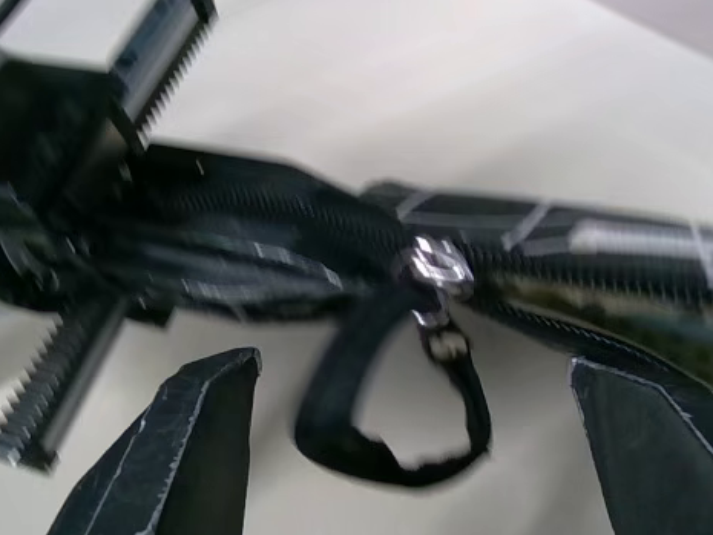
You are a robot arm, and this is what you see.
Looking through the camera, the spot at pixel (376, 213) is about 0.107 meters away.
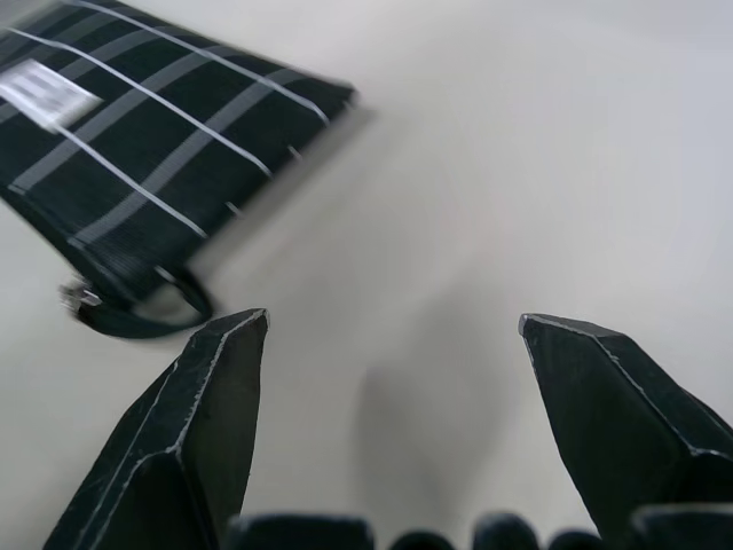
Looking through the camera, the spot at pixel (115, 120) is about 0.194 meters away.
